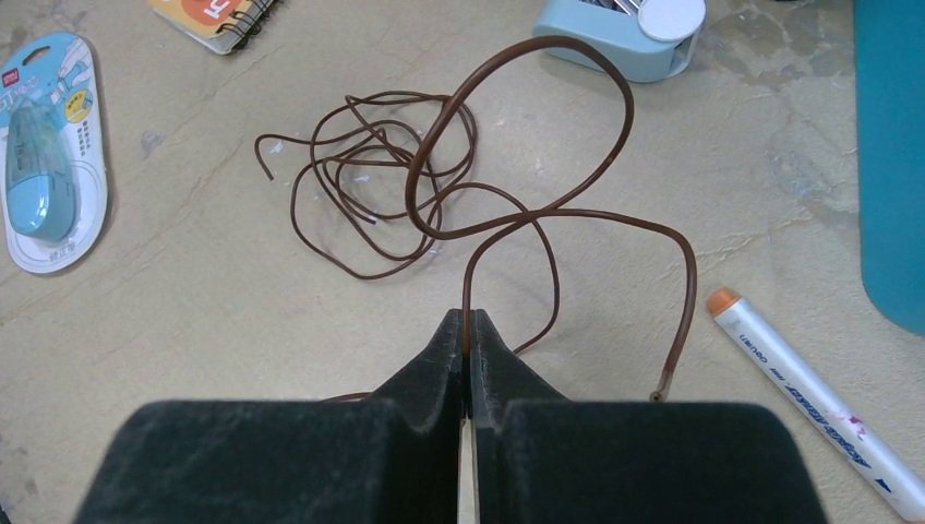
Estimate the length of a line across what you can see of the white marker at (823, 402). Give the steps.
Actual size ≈ 1.2 cm
Edges: (808, 418), (834, 393)
Size in pixels = √((834 − 808)² + (418 − 393)²) = 36 px
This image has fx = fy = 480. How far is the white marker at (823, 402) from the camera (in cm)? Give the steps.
Distance = focal length × actual size ÷ size in pixels = 480 × 1.2 ÷ 36 = 16.0 cm
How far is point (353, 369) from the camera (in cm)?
21.2
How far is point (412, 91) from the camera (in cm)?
24.0
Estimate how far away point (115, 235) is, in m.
0.260
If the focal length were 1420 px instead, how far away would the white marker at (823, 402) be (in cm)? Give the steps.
Distance = focal length × actual size ÷ size in pixels = 1420 × 1.2 ÷ 36 = 47.3 cm
